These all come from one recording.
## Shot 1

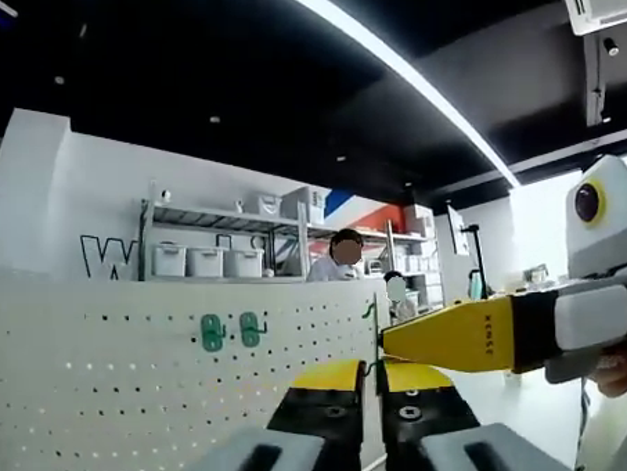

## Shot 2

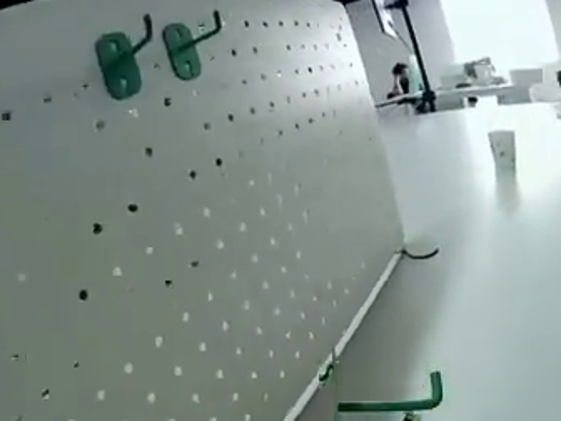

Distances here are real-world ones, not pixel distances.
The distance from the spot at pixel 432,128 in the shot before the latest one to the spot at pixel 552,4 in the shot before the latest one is 2.19 m.
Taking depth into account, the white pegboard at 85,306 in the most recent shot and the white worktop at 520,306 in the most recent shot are 0.39 m apart.
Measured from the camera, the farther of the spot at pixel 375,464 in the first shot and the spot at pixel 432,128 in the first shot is the spot at pixel 432,128 in the first shot.
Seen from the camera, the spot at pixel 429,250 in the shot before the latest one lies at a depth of 4.73 m.
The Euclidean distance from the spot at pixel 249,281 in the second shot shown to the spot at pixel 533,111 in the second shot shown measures 1.63 m.
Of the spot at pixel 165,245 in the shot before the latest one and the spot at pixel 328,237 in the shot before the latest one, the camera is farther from the spot at pixel 328,237 in the shot before the latest one.
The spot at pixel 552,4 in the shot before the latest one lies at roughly 1.20 m from the camera.
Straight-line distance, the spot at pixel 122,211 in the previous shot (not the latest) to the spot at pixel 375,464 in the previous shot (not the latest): 2.73 m.
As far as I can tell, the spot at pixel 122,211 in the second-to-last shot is 2.29 m from the camera.
